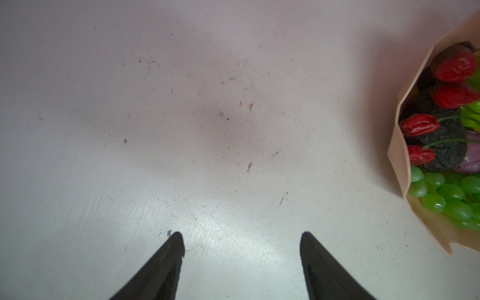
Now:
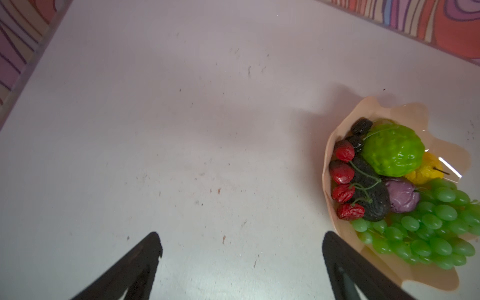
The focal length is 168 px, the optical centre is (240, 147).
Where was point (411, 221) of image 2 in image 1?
[476, 182]
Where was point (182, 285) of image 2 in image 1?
[193, 210]
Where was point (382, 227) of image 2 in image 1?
[438, 183]
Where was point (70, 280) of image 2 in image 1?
[44, 179]
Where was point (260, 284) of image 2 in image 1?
[283, 223]
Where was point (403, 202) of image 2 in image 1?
[473, 160]
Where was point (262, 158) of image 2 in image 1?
[312, 77]
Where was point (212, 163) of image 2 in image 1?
[247, 67]
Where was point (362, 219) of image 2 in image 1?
[420, 171]
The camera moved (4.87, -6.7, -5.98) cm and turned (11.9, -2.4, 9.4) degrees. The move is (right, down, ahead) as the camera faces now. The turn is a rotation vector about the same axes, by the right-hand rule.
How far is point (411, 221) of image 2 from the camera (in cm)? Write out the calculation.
Match in image 1: (476, 182)
Lens distortion: small
With the camera's turn undone = (476, 182) rotated by (-11.9, 2.4, -9.4) degrees = (516, 179)
Parallax in x = 516 − 411 = 105 px
Pixels from centre = 516 − 240 = 276 px
Depth = (focal length × move right − pixels from centre × move ahead) / parallax = (168 × 4.87 − 276 × (-5.98)) / 105 = (818.16 − (-1650.48)) / 105 = 2468.64 / 105 = 23.5 cm
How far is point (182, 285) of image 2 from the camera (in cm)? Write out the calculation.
Match in image 1: (193, 210)
Lens distortion: small, but non-square pixels can throw off triangulation
Estimated depth ≈ 22.5 cm
